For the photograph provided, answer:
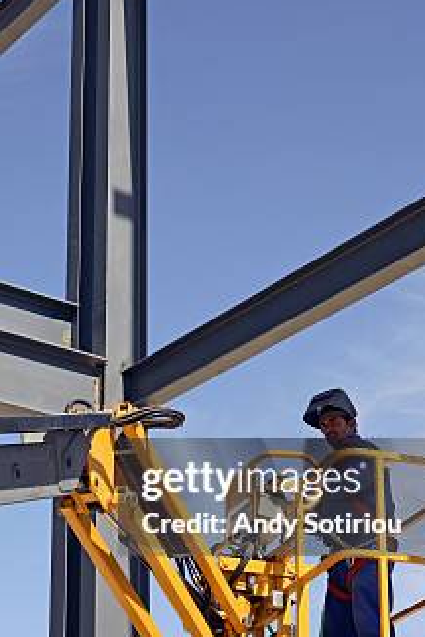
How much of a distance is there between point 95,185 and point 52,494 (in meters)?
3.80

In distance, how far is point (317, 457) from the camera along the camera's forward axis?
9099 millimetres

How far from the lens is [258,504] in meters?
9.04

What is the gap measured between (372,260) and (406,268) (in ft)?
0.72

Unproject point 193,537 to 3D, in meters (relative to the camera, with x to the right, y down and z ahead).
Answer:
(-0.11, 1.27, 9.09)

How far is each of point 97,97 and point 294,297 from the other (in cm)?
284

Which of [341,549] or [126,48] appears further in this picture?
[126,48]

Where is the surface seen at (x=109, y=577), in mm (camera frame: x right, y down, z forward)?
(-611, 1529, 9310)

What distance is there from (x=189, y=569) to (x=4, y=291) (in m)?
2.45

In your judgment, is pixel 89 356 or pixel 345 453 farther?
pixel 89 356

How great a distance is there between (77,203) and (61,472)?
11.9ft

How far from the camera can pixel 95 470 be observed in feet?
27.1

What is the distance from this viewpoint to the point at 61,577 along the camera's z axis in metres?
10.7

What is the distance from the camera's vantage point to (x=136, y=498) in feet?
30.2

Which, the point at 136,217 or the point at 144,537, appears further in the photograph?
the point at 136,217

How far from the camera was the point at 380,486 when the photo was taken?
27.4 ft

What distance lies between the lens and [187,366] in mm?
10193

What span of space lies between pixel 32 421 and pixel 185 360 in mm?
2394

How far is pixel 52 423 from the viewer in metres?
8.06

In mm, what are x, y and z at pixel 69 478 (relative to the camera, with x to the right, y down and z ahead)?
(-733, 824, 8089)

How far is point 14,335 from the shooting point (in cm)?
1014
